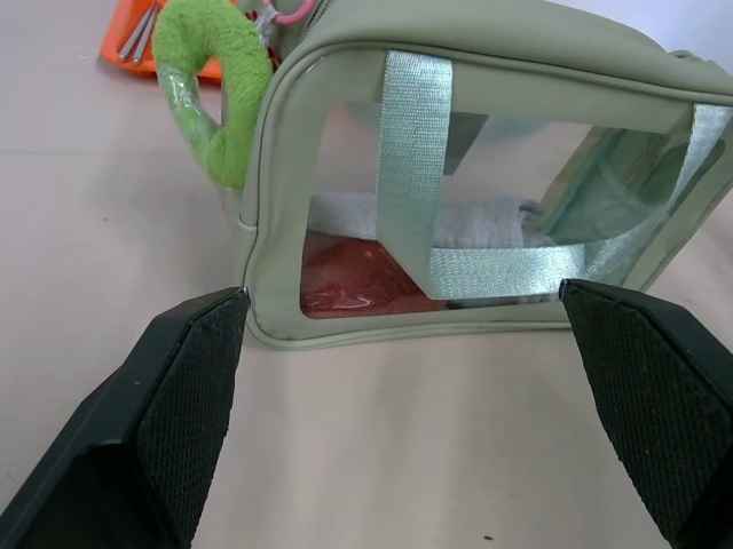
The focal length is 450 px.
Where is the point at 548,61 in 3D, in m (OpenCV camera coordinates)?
(0.064, -0.076, 0.159)

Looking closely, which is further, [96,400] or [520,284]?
[520,284]

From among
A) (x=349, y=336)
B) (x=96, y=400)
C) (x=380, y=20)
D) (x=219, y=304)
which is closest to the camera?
(x=96, y=400)

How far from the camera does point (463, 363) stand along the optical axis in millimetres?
261

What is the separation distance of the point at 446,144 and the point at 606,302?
9.8 centimetres

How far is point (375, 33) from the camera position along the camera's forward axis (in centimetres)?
14.3

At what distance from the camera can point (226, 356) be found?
0.086m

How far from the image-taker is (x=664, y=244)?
0.853 feet

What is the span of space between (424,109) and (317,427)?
147 millimetres

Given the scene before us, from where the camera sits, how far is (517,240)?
26.2 centimetres

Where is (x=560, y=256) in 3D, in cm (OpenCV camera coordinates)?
(9.5, -0.9, 22.1)

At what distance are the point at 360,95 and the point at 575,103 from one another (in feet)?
0.280

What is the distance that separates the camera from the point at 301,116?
6.02 inches

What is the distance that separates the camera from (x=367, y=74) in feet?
0.492

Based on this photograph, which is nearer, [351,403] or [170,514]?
[170,514]

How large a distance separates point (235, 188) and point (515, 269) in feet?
0.431

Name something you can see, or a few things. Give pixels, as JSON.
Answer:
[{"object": "green plush keychain", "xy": [207, 101]}]

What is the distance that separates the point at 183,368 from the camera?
0.068 m
